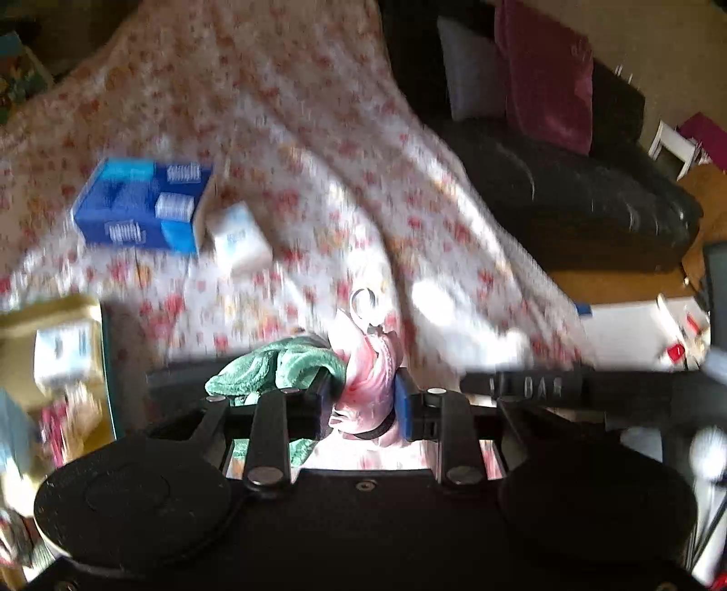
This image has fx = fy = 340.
Input: Which is nearest the camera out of the spot at pixel x=586, y=104 and the spot at pixel x=579, y=384?
Output: the spot at pixel x=579, y=384
Input: closer to camera: the spot at pixel x=168, y=47 or the spot at pixel x=133, y=187?
Output: the spot at pixel x=133, y=187
Input: I'm wondering how far the spot at pixel x=619, y=189 is from the spot at pixel x=133, y=187. In cm, please.
Output: 138 centimetres
Input: Distance, the spot at pixel x=244, y=45 to the spot at pixel x=496, y=528? In cm, please.
Output: 89 centimetres
Input: Measure the spot at pixel x=579, y=384 to the spot at pixel x=168, y=47, straight line. In cm, please.
Output: 88 centimetres
